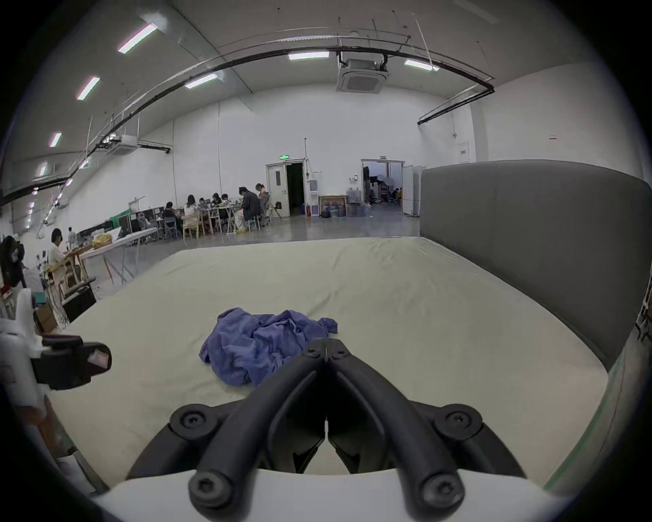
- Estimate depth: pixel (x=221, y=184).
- ~651.8 centimetres
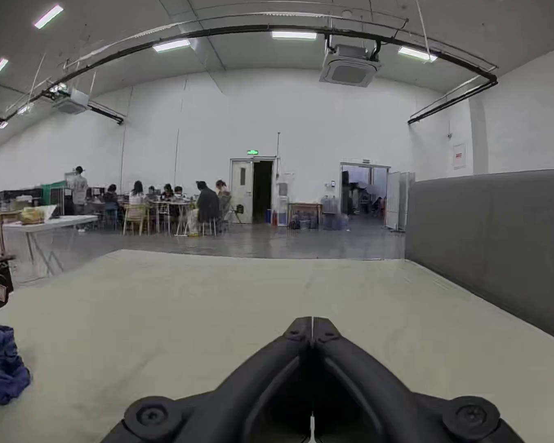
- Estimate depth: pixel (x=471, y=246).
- ~72.6 centimetres
